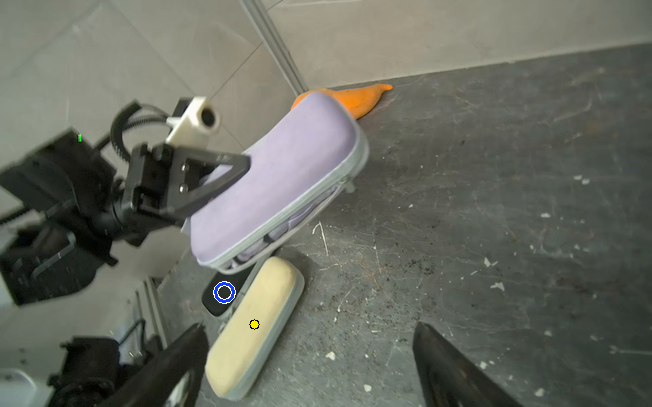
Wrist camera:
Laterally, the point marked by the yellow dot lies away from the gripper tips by 3.3 inches to the left.
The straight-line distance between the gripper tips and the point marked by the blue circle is 12.9 inches.
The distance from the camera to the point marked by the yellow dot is 12.2 inches.
